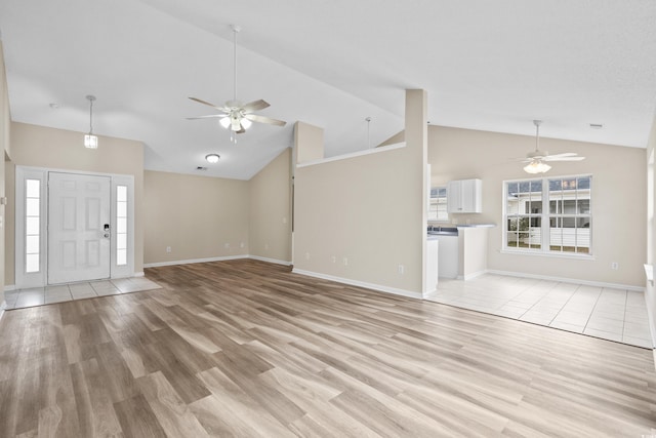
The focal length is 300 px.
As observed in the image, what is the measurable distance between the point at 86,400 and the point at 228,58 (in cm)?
426

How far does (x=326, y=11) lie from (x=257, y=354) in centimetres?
312

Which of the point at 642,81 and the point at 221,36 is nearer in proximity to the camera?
the point at 642,81

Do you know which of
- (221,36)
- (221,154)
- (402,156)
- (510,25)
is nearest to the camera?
(510,25)

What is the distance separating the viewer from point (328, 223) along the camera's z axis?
6082 millimetres

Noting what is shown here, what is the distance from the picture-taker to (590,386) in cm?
223

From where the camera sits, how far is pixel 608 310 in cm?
403

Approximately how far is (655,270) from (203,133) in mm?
7038

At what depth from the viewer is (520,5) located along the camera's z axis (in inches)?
75.8

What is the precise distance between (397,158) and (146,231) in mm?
6343

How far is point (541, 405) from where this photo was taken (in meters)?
1.99

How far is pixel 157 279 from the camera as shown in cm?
603

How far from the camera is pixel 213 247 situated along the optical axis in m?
8.70

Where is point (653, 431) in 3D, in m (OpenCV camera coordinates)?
(1.88, 1.23, 1.74)

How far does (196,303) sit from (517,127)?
6060mm

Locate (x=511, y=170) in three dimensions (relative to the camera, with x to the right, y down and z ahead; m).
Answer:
(4.02, -1.05, 6.58)

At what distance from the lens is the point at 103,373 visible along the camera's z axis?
2.38m

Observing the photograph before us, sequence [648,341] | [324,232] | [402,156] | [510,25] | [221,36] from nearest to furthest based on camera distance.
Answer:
[510,25], [648,341], [221,36], [402,156], [324,232]

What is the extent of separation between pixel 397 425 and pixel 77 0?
479 cm

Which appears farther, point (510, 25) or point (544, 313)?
point (544, 313)

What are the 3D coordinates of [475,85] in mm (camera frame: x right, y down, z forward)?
(1745, -1581, 3568)

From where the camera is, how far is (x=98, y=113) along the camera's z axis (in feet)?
16.9

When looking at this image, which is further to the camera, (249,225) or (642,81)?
(249,225)
